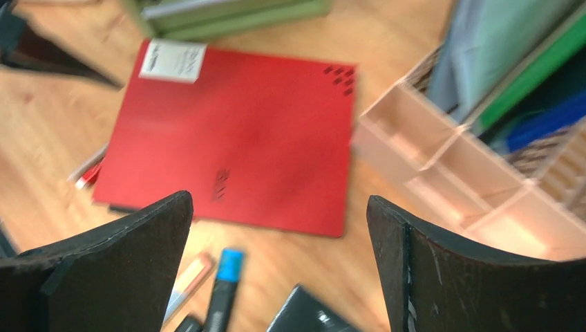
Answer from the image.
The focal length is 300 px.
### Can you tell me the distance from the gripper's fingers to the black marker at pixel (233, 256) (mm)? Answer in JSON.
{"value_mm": 217}

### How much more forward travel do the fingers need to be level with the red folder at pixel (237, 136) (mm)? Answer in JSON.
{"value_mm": 187}

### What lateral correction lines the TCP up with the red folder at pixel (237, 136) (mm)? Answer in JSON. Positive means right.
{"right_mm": -62}

